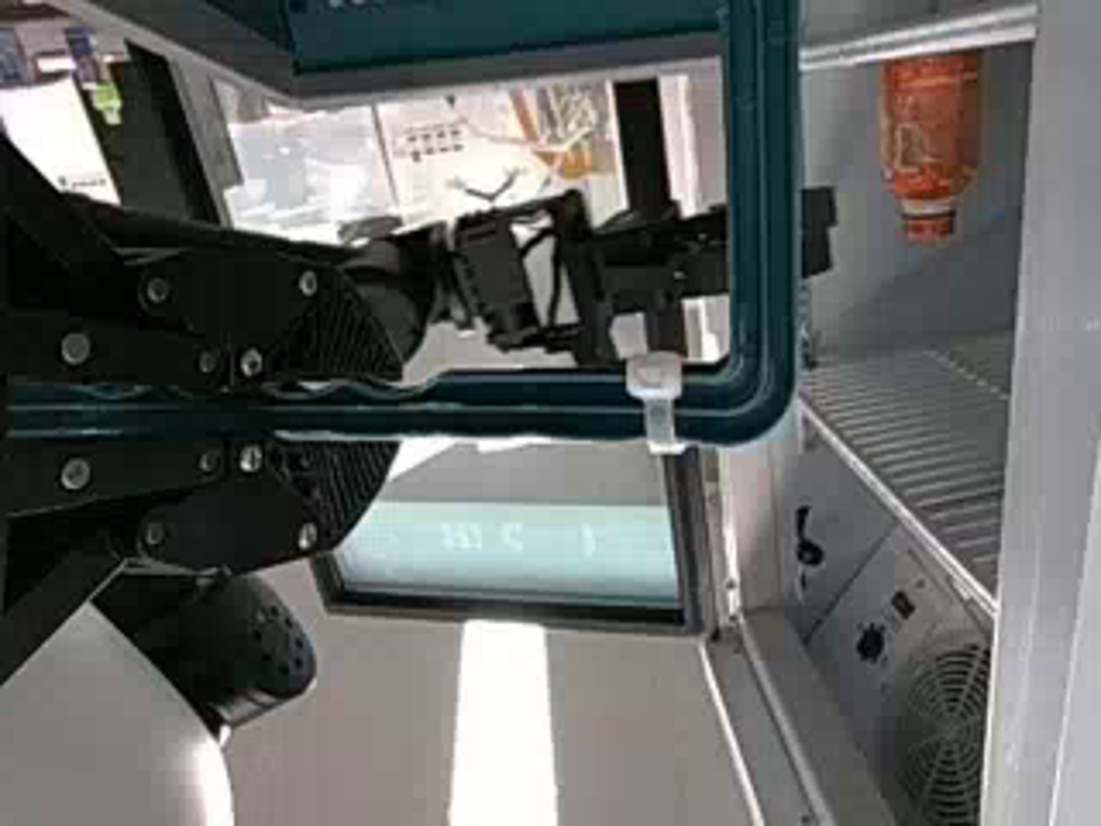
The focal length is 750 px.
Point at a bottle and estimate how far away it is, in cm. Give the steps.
Pixel: (930, 84)
Edge pixels: (882, 147), (978, 147)
Size in pixels = 978 - 882 = 96 px
Actual size ≈ 6.4 cm
Distance = focal length × actual size / size in pixels = 750 × 6.4 / 96 = 50.0 cm
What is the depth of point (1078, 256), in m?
0.21
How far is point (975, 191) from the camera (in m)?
0.71
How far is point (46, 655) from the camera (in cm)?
34.9
